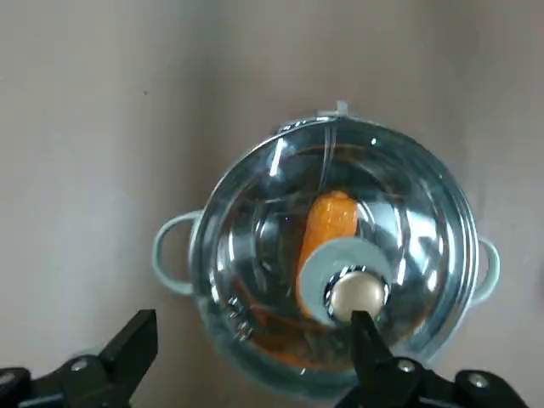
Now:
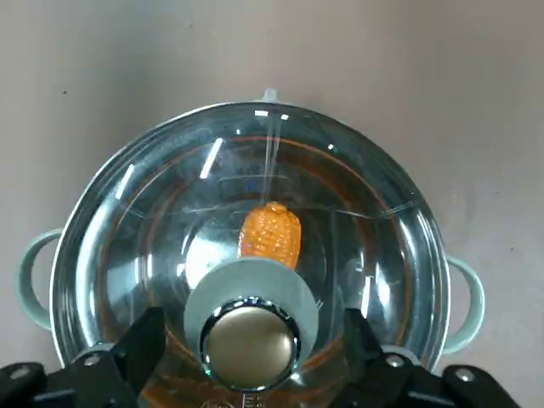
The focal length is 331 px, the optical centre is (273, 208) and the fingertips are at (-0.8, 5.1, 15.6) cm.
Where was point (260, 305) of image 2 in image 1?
[362, 270]
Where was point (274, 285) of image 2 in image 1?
[368, 256]
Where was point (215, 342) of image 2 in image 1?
[337, 296]
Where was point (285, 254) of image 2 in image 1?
[348, 232]
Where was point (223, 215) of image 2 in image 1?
[288, 202]
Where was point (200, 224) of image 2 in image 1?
[268, 211]
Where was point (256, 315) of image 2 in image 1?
[361, 276]
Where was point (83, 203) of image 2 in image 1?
[207, 208]
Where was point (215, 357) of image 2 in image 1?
[339, 304]
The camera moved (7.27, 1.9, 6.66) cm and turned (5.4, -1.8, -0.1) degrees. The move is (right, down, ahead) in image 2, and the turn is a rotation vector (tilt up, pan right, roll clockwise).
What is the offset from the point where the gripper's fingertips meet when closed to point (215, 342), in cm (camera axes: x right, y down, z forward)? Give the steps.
Same point in image 1: (337, 296)
Lens distortion: small
Without the rotation = (337, 296) rotated by (-5.4, 1.8, 0.1) degrees = (350, 331)
Parallax in x = 350 - 215 = 135 px
Pixels from centre = 350 - 273 = 77 px
Depth = (focal length * move right - pixels from centre * move ahead) / parallax = (331 * 7.27 - 77 * 6.66) / 135 = (2406.37 - 512.82) / 135 = 1893.55 / 135 = 14.0 cm
Right of the camera = (x - centre x) * depth / focal length = (215 - 273) * 14.0 / 331 = -2.5 cm
Down from the camera = (y - centre y) * depth / focal length = (342 - 208) * 14.0 / 331 = 5.7 cm
From the fingertips = (right, down, depth) - fingertips = (-2.5, 5.7, 14.0) - (-0.8, 5.1, 15.6) = (-1.7, 0.6, -1.6) cm
Between the fingers? yes
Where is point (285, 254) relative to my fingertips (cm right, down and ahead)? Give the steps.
Same point in image 1: (348, 232)
Lens distortion: small
Without the rotation = (348, 232) rotated by (-5.4, 1.8, 0.1) degrees = (360, 264)
Parallax in x = 360 - 285 = 75 px
Pixels from centre = 360 - 273 = 87 px
Depth = (focal length * move right - pixels from centre * move ahead) / parallax = (331 * 7.27 - 87 * 6.66) / 75 = (2406.37 - 579.42) / 75 = 1826.95 / 75 = 24.4 cm
Right of the camera = (x - centre x) * depth / focal length = (285 - 273) * 24.4 / 331 = 0.9 cm
Down from the camera = (y - centre y) * depth / focal length = (254 - 208) * 24.4 / 331 = 3.4 cm
From the fingertips = (right, down, depth) - fingertips = (0.9, 3.4, 24.4) - (-0.8, 5.1, 15.6) = (1.7, -1.7, 8.8) cm
Between the fingers? no
